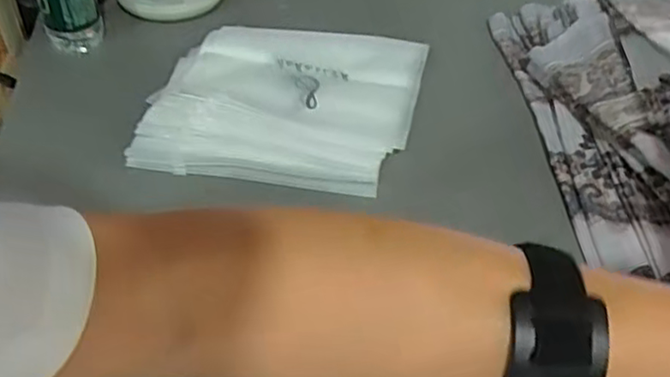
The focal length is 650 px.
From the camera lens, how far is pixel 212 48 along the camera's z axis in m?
0.701

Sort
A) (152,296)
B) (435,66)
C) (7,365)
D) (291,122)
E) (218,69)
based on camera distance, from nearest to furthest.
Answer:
1. (7,365)
2. (152,296)
3. (291,122)
4. (218,69)
5. (435,66)

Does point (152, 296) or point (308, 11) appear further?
point (308, 11)

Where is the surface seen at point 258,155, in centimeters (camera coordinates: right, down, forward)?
(-7.1, -3.1, 60.7)

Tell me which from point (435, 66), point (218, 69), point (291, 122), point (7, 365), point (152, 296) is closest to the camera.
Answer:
point (7, 365)

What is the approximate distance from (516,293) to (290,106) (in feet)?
1.361

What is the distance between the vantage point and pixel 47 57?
0.730 m

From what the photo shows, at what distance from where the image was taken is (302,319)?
0.826ft

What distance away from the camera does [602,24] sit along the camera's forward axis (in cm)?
66.8

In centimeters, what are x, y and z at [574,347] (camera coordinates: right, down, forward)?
(9.0, 6.0, 24.7)

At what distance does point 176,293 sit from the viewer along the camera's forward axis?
0.817 ft

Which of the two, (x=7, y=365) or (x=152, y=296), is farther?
(x=152, y=296)

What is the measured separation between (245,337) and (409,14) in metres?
0.665

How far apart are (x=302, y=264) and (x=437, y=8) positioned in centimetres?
67.9

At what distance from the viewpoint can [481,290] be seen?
254 millimetres

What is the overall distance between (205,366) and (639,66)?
52.1cm

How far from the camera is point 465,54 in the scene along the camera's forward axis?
0.947 m

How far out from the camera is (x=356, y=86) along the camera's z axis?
2.226 ft

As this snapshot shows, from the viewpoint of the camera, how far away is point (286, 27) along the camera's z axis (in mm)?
727

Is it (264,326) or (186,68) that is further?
(186,68)

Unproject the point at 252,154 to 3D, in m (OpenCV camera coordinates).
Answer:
(-0.077, -0.032, 0.609)

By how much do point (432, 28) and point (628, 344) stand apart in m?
0.689

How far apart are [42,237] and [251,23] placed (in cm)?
53.4
